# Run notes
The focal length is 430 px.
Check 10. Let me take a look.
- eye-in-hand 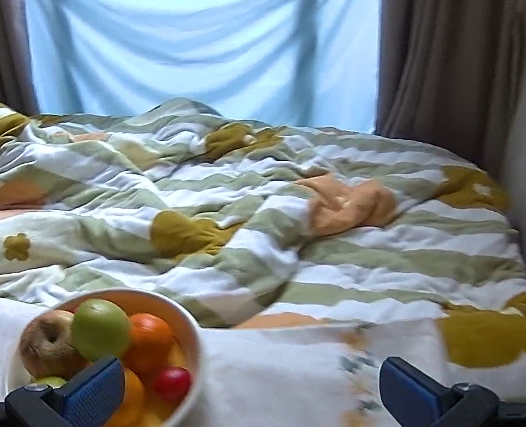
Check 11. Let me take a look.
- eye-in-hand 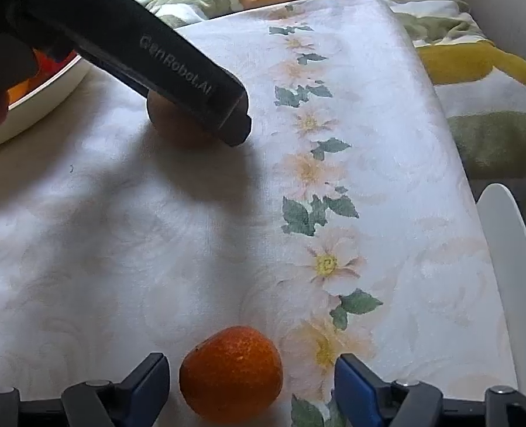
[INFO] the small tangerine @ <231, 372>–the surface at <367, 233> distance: 0.3 feet
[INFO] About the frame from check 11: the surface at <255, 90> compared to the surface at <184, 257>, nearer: the surface at <184, 257>
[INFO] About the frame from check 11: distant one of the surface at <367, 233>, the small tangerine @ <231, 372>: the surface at <367, 233>
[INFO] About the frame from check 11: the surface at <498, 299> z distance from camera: 0.5 feet
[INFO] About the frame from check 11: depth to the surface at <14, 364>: 0.5 feet
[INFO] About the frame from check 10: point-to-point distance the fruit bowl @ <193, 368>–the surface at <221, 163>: 2.7 feet
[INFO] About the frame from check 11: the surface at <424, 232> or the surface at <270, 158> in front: the surface at <424, 232>
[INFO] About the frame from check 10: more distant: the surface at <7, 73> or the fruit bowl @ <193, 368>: the surface at <7, 73>
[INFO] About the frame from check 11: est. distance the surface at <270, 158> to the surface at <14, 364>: 0.5 feet
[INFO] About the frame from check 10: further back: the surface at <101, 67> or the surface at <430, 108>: the surface at <101, 67>
